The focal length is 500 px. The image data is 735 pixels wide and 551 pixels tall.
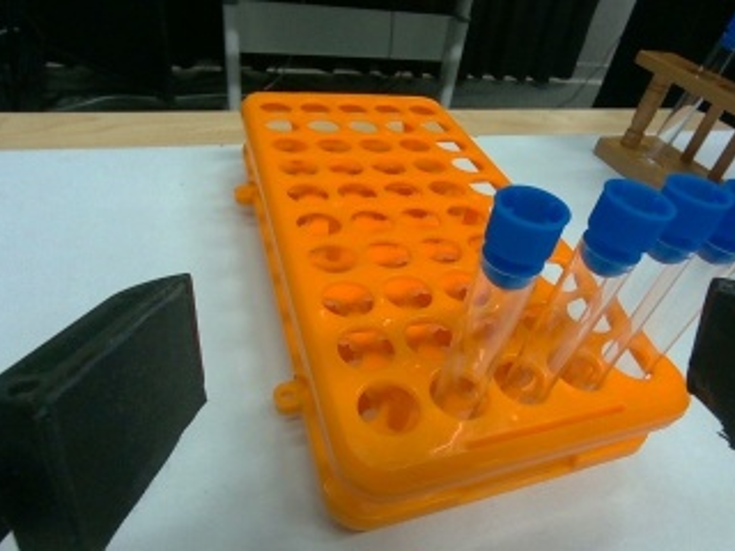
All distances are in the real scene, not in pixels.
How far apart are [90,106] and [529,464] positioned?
189.4cm

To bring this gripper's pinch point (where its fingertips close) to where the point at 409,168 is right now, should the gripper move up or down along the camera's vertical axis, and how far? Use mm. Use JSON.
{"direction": "up", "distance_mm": 62}

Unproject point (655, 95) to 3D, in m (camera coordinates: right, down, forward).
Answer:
(0.220, -0.138, 0.366)

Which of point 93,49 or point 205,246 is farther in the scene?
point 93,49

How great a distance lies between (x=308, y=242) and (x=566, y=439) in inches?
4.48

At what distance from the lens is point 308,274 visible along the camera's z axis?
18.1cm

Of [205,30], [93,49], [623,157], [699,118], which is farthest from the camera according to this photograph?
[205,30]

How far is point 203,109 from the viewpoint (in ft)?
5.88

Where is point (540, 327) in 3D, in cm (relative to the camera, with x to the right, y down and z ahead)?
(4.9, 1.5, 13.9)

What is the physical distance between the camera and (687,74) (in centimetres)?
32.9

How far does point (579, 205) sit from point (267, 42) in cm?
148.9

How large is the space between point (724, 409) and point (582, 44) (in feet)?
9.37

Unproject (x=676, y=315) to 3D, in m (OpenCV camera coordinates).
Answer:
(0.094, 0.012, 0.146)

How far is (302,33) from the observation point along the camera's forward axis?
1588 millimetres

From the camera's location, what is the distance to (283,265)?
0.620ft

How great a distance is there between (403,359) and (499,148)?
28.9cm

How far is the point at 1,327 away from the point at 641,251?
0.766 feet

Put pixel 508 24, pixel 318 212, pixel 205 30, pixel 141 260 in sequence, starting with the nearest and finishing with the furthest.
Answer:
pixel 318 212 < pixel 141 260 < pixel 205 30 < pixel 508 24

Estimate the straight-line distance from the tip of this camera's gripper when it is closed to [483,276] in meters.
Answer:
0.01

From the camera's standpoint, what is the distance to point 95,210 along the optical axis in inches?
10.76

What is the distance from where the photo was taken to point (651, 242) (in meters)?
0.11

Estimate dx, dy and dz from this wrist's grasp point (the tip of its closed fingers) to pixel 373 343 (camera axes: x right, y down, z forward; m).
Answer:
(-0.014, 0.015, 0.052)

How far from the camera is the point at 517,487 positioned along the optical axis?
0.17 metres

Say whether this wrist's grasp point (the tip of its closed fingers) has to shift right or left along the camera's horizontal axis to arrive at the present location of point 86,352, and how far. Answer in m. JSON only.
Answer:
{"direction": "left", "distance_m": 0.051}

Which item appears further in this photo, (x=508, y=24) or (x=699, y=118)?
(x=508, y=24)

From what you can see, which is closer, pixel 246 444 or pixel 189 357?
pixel 189 357

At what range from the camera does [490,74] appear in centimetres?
240.5
